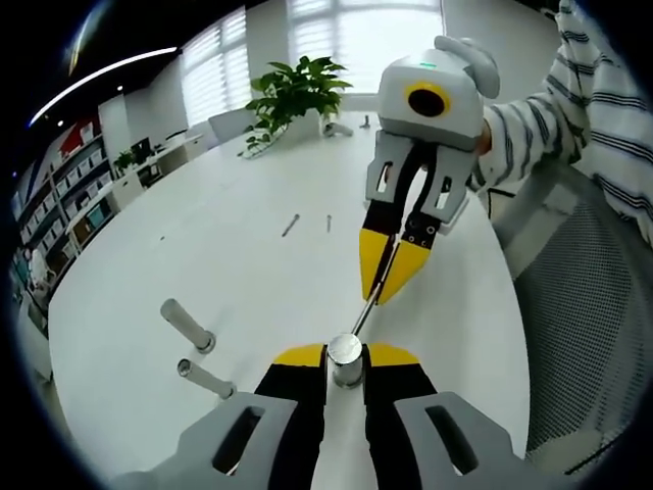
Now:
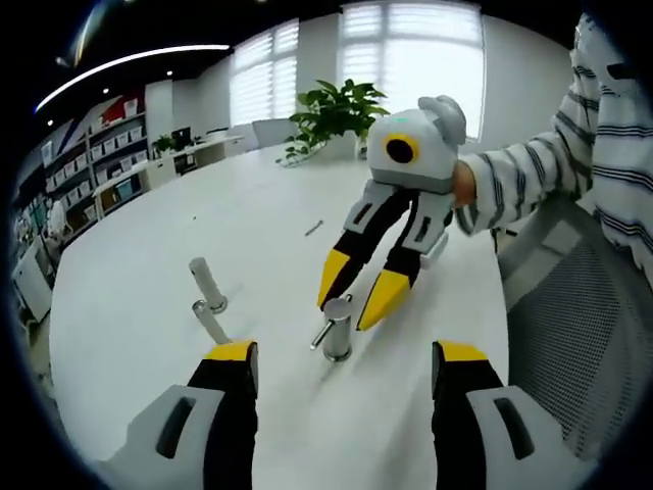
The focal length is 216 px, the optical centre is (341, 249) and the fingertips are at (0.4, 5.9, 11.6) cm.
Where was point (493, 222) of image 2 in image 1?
[499, 181]
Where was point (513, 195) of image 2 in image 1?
[522, 154]
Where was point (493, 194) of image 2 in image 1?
[504, 151]
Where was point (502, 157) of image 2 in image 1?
[511, 112]
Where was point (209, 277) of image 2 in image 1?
[187, 318]
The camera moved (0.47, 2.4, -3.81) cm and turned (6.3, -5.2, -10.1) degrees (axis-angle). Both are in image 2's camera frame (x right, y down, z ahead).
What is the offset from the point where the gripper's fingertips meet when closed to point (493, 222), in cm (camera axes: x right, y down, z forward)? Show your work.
Same point in image 1: (499, 181)
Lens distortion: too large to triangulate
Depth ≈ 21.3 cm
Right of the camera ≈ 18.4 cm
Down from the camera ≈ -3.3 cm
From the fingertips = (right, down, depth) - fingertips = (18.4, -3.3, 21.3) - (0.4, 5.9, 11.6) = (18.0, -9.2, 9.7) cm
Would the fingertips close on that exact spot? no
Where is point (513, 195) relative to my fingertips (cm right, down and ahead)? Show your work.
Same point in image 1: (522, 154)
Lens distortion: too large to triangulate
Depth ≈ 19.3 cm
Right of the camera ≈ 20.8 cm
Down from the camera ≈ -6.5 cm
From the fingertips = (right, down, depth) - fingertips = (20.8, -6.5, 19.3) - (0.4, 5.9, 11.6) = (20.4, -12.4, 7.7) cm
Would the fingertips close on that exact spot? no
